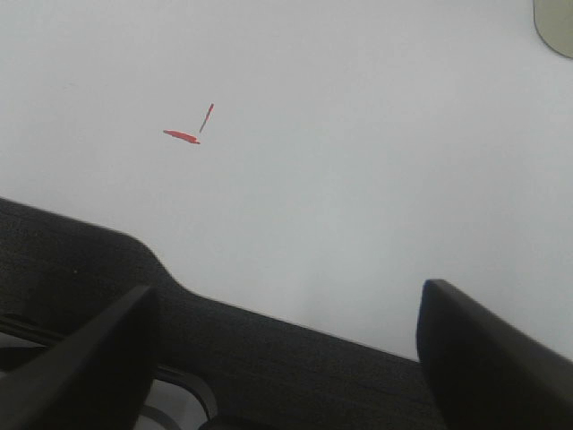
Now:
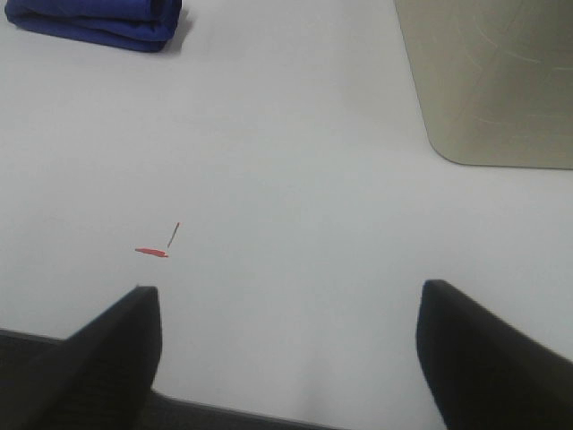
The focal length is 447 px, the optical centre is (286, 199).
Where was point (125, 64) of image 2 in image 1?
out of view
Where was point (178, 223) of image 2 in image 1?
[212, 105]
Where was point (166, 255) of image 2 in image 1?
[197, 142]
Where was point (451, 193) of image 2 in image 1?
[548, 98]
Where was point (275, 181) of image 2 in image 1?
[331, 61]
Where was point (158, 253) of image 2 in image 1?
[189, 139]
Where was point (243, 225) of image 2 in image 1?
[288, 114]
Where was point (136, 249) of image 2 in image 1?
[164, 131]
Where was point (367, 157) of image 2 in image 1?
[451, 37]
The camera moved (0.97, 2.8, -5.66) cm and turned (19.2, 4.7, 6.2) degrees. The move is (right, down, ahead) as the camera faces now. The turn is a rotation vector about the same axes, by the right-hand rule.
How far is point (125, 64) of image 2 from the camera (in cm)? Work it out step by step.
In image 1: out of view, so can't triangulate
Depth ≈ 47.6 cm
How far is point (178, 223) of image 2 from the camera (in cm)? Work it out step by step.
In image 1: (212, 105)
Lens distortion: small
Without the rotation = (212, 105) rotated by (-19.2, -4.7, -6.2) degrees = (173, 267)
Shift in y = 267 − 223 = 44 px
Pixels from centre = 267 − 199 = 68 px
Depth = (focal length × move down − pixels from centre × move ahead) ÷ shift = (447 × 2.8 − 68 × (-5.66)) ÷ 44 = (1251.6 − (-384.88)) ÷ 44 = 1636.48 ÷ 44 = 37.2 cm
